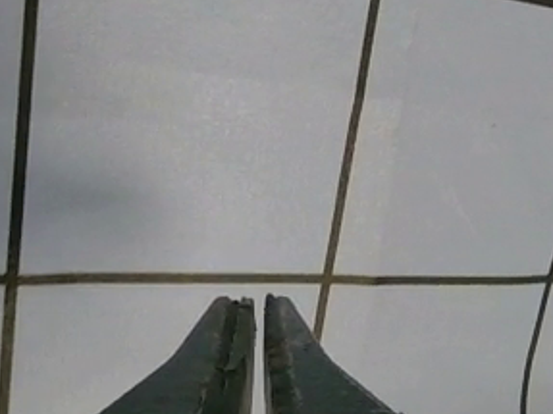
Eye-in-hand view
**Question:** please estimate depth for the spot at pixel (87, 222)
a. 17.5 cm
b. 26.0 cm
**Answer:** a

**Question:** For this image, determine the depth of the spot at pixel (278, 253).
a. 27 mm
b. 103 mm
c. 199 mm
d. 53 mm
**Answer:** c

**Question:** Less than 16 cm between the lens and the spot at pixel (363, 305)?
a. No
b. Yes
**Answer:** a

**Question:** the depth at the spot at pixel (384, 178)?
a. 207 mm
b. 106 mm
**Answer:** a

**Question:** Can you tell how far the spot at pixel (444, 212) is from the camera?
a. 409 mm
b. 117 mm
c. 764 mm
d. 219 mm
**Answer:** d

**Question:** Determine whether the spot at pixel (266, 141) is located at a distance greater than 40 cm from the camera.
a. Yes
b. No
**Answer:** b

